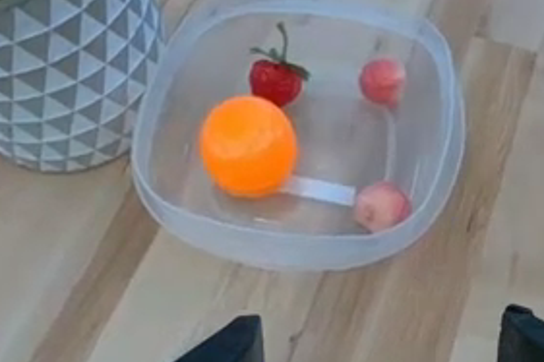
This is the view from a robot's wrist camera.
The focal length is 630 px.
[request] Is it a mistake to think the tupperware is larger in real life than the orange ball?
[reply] no
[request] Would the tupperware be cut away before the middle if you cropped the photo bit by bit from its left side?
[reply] no
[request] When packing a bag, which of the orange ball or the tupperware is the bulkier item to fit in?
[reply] the tupperware
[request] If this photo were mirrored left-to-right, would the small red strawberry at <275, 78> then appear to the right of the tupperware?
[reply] yes
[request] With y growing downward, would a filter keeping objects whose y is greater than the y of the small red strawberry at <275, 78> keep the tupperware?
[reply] yes
